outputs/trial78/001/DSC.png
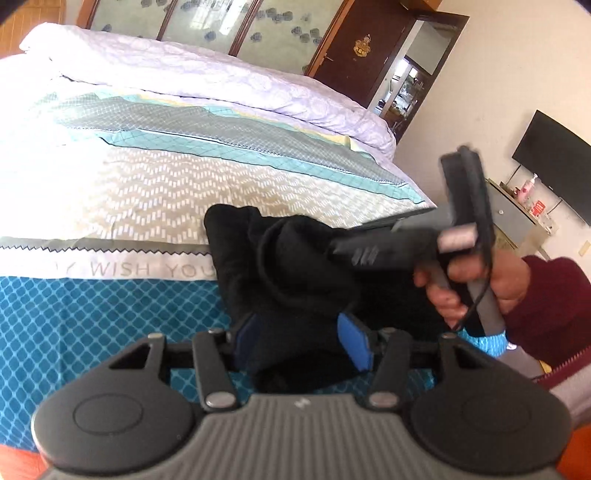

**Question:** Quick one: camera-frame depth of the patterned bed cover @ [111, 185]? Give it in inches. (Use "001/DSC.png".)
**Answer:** approx. 12.3 inches

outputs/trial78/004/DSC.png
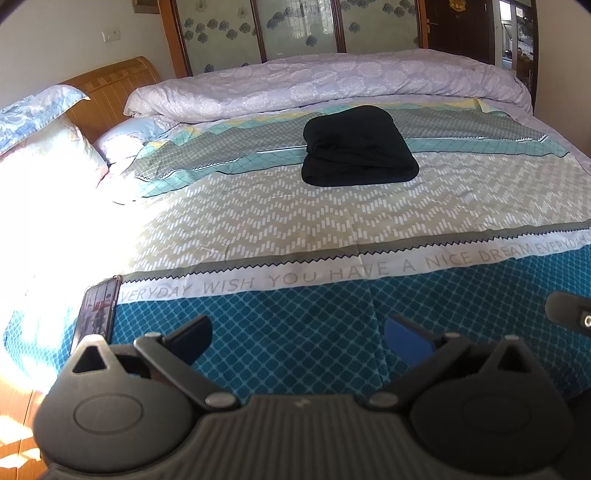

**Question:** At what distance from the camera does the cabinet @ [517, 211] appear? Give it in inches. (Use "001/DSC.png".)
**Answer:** approx. 39.1 inches

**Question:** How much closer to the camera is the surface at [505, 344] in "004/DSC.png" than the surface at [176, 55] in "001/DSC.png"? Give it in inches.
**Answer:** 30.9 inches

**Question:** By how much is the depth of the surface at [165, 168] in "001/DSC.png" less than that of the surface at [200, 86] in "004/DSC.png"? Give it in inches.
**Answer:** 26.6 inches

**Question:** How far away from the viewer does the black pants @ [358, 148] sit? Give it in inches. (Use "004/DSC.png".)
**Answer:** approx. 16.2 inches

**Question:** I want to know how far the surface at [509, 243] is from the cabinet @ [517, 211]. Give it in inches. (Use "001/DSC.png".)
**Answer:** approx. 6.3 inches

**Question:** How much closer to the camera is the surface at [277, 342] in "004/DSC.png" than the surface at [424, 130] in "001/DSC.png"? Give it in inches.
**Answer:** 66.6 inches

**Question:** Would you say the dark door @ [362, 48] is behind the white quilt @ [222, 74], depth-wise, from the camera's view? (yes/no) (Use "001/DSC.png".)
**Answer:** yes

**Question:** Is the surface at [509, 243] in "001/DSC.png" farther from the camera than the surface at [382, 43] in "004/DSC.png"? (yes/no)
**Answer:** no

